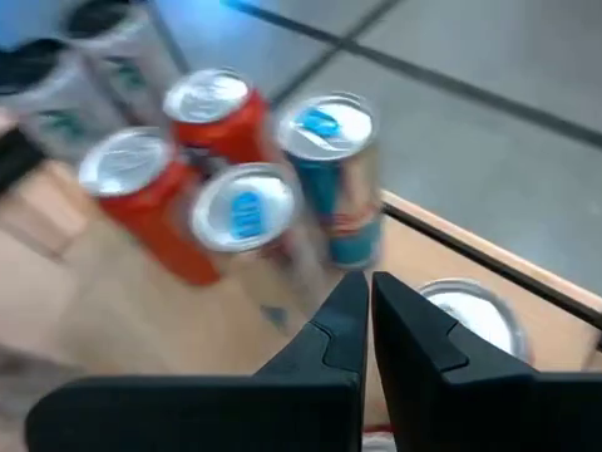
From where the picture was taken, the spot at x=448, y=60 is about 66.4 inches away.
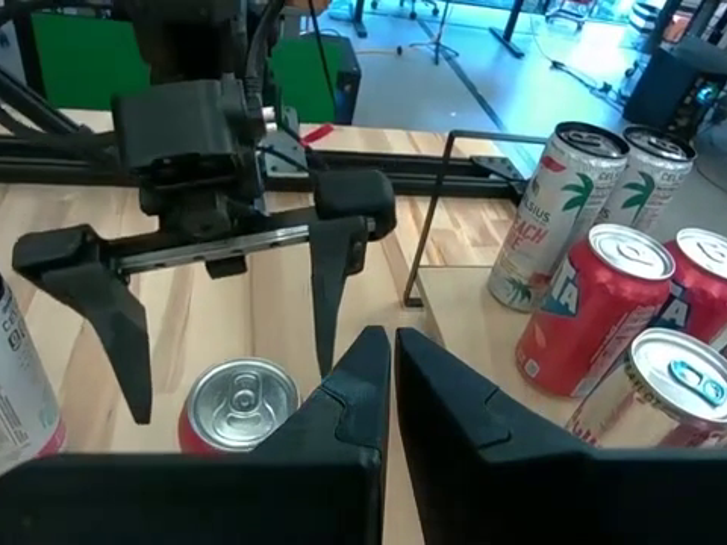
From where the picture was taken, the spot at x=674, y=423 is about 8.3 inches away.
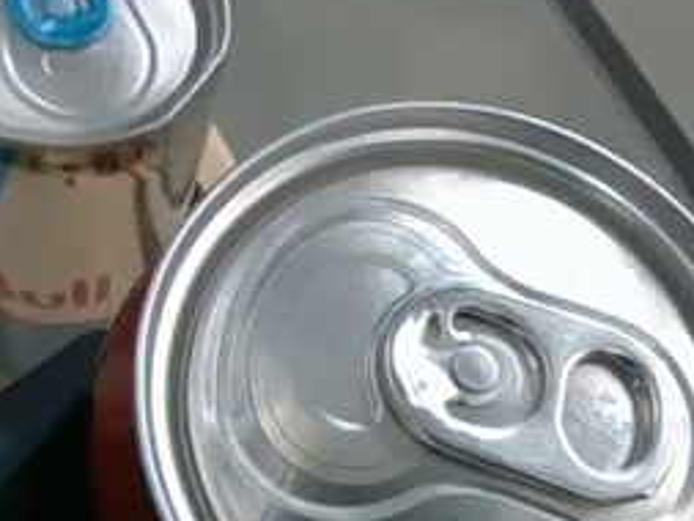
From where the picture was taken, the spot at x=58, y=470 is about 3.1 inches away.
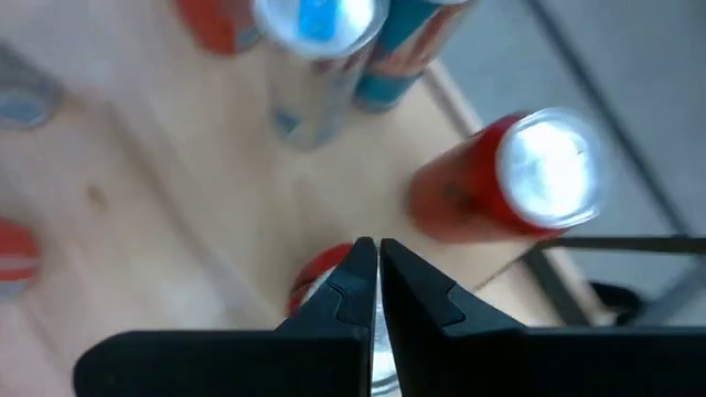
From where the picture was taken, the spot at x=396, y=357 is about 3.4 inches away.
